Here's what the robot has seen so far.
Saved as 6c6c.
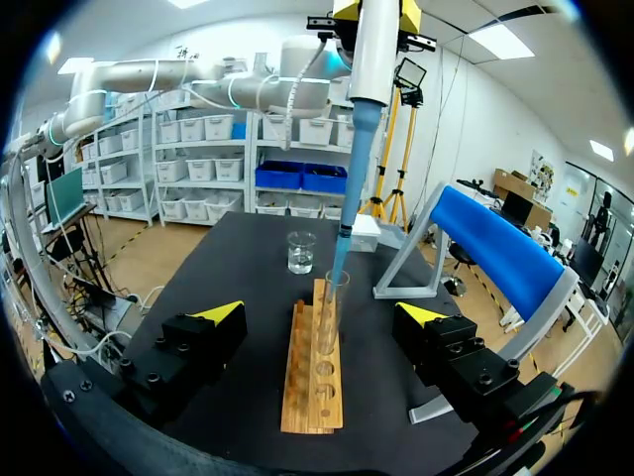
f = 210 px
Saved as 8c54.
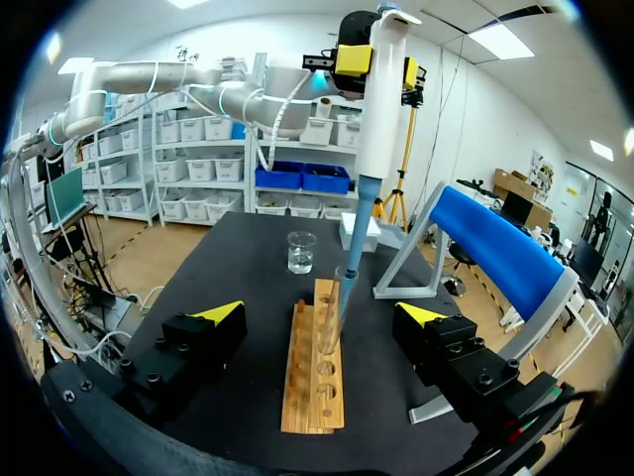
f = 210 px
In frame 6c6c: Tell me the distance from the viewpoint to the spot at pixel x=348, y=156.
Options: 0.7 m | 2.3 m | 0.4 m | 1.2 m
2.3 m
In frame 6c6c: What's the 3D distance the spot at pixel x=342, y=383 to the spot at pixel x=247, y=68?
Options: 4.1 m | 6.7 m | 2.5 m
2.5 m
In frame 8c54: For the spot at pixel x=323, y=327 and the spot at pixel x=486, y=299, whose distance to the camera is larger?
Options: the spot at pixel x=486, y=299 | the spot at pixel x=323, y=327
the spot at pixel x=486, y=299
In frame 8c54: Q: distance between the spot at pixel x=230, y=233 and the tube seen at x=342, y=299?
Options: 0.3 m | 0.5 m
0.5 m
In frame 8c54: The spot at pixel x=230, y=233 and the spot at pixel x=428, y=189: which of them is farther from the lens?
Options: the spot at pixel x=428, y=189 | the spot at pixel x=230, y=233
the spot at pixel x=428, y=189
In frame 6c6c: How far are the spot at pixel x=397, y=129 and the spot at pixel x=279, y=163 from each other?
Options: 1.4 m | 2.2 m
1.4 m
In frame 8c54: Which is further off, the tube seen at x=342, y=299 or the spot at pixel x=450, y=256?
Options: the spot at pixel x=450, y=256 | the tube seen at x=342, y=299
the spot at pixel x=450, y=256
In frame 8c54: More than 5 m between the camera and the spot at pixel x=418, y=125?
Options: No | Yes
No
